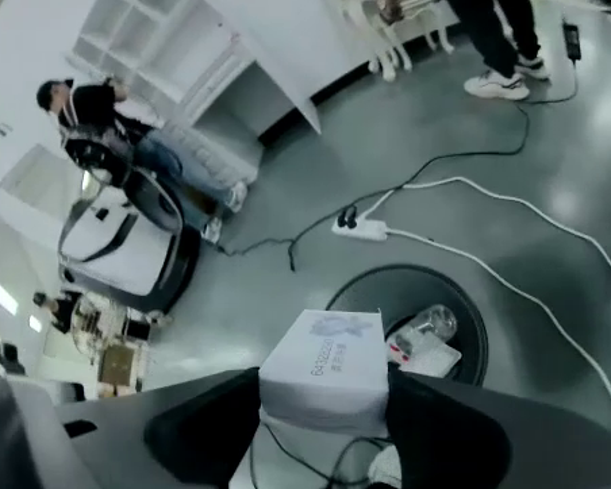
I want to know how far the round dark trash bin @ (358, 289) is from the camera. (in feet) Looking through the camera, the round dark trash bin @ (358, 289) is about 1 ft away.
closer one? the spot at pixel (285, 120) / the spot at pixel (173, 262) Comparing the spot at pixel (285, 120) with the spot at pixel (173, 262), the nearer to the camera is the spot at pixel (173, 262).
Can you measure the spot at pixel (173, 253) to the round dark trash bin @ (358, 289)? (in feet) The segment joining the spot at pixel (173, 253) and the round dark trash bin @ (358, 289) has a length of 5 ft.
Seen from the camera, which is farther off, the spot at pixel (442, 164) or the spot at pixel (141, 287)? For the spot at pixel (442, 164) versus the spot at pixel (141, 287), the deeper object is the spot at pixel (141, 287).
Can you tell how far the spot at pixel (354, 87) is from the camera? (in feet) The spot at pixel (354, 87) appears at a camera distance of 4 ft.
